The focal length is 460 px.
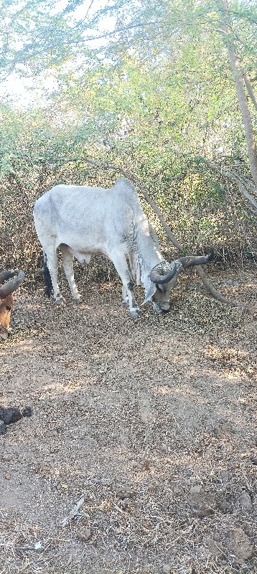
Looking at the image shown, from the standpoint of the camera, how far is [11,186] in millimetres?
7078

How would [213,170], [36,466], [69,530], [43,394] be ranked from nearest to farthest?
[69,530] < [36,466] < [43,394] < [213,170]

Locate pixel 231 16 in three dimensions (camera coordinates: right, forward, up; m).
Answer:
(1.03, 4.63, 2.71)

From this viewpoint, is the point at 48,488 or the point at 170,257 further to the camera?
the point at 170,257

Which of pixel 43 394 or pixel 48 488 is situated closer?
pixel 48 488

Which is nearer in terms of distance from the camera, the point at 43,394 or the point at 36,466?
the point at 36,466

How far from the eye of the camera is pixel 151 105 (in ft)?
23.5

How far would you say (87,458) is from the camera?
11.0 ft

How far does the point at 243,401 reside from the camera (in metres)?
3.94

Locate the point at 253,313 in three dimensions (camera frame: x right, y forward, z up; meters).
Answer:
(1.53, 5.66, -0.33)

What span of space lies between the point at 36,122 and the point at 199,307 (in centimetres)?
409

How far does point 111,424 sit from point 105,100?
496cm

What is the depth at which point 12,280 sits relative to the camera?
5.14 meters

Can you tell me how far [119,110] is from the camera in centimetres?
675

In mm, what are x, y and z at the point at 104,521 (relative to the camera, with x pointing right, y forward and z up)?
(-144, 2764, -1406)

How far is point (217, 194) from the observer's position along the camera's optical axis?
6.73m

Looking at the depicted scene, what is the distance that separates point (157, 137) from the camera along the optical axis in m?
6.78

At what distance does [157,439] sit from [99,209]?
334 cm

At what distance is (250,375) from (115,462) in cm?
168

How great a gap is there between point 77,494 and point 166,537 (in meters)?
0.68

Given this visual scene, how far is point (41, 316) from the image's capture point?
623 cm

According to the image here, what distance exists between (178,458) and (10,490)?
117 centimetres

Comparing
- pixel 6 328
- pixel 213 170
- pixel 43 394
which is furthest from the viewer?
pixel 213 170
